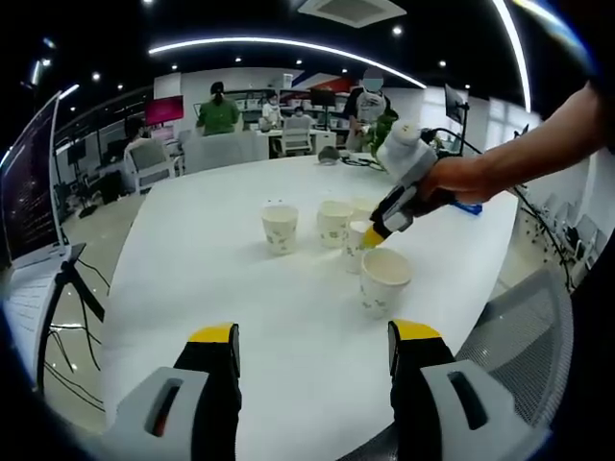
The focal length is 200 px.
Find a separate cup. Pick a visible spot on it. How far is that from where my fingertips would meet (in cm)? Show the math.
Where the fingertips would meet: at (308, 309), depth ≈ 12.4 cm
Separate cup: at (280, 227), depth ≈ 37.3 cm
Ahead = object depth - fingertip depth = 37.3 - 12.4 = 24.9 cm
Right of the fingertips ≈ -5.8 cm
Down from the fingertips ≈ -5.8 cm
Distance = √(ahead² + right² + down²) = √(24.9² + (-5.8)² + (-5.8)²) = 26.2 cm
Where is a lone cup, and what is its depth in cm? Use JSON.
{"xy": [384, 280], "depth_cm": 26.3}
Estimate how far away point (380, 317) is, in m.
0.290
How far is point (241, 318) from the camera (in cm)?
28.2
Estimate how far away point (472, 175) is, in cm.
19.2
